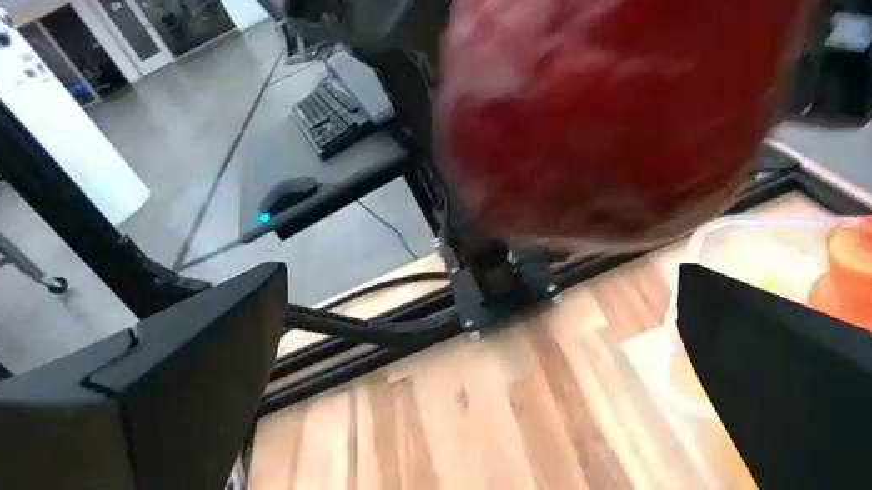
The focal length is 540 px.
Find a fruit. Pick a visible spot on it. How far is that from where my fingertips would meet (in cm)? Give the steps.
Where the fingertips would meet: pixel (483, 284), depth: about 10.9 cm
Fruit: pixel (627, 30), depth: about 9.7 cm
Forward = object depth - fingertip depth = 9.7 - 10.9 = -1.2 cm
Right of the fingertips: about 2.5 cm
Down from the fingertips: about -4.8 cm
Total distance = sqrt(forward^2 + right^2 + down^2) = sqrt((-1.2)^2 + 2.5^2 + (-4.8)^2) = 5.5 cm
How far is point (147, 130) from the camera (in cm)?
510.8
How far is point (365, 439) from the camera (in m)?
0.604
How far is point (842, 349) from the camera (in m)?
0.069
